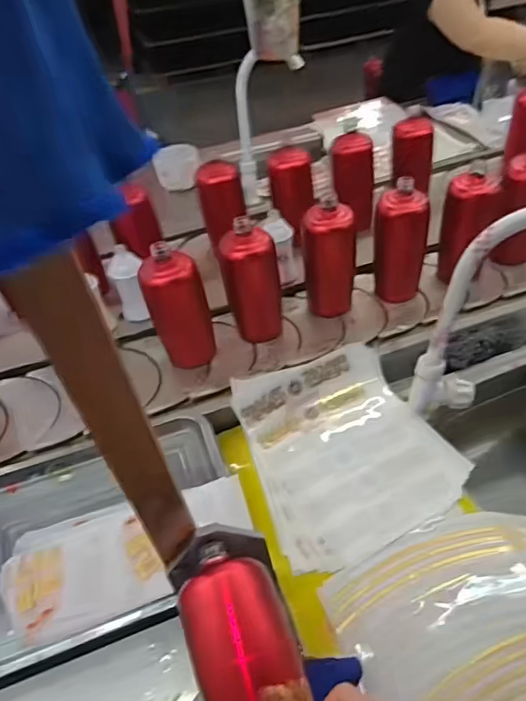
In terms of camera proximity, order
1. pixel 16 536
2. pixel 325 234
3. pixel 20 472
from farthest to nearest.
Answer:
pixel 325 234
pixel 20 472
pixel 16 536

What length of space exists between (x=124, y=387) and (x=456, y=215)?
0.678m

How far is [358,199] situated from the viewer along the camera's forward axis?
103.1 cm

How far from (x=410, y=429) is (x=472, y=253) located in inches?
9.36

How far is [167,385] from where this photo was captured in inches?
30.96

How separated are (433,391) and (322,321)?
0.256 metres

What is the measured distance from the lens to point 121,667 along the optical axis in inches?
19.18

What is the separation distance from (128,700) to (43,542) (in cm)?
22.6

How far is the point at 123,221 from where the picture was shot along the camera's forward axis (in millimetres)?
930

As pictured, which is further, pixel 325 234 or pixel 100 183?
pixel 325 234

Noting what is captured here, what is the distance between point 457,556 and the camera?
0.520 metres

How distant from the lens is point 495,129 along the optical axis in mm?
1359

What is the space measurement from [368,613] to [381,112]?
152.5 cm

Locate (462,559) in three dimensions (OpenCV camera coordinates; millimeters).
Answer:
(217, 227, 517)

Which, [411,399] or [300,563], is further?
[411,399]

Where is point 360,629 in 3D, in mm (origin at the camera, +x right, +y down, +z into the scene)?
(98, 280, 477)

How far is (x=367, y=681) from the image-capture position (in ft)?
1.428

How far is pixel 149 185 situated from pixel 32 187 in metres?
1.677

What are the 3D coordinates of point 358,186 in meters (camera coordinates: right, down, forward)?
(0.188, -0.312, 1.021)

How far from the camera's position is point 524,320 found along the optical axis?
2.591 ft

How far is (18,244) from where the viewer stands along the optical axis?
107 mm

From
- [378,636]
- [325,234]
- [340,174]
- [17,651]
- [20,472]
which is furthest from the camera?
[340,174]

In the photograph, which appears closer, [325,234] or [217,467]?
[217,467]
